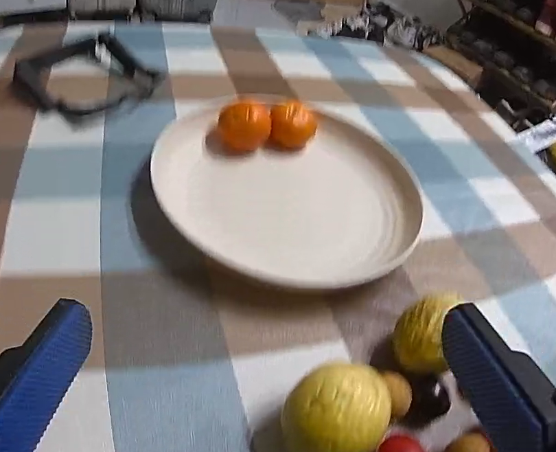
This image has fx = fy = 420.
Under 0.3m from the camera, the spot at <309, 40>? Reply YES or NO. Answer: NO
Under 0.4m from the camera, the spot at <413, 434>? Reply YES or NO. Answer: YES
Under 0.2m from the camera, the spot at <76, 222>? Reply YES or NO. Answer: NO
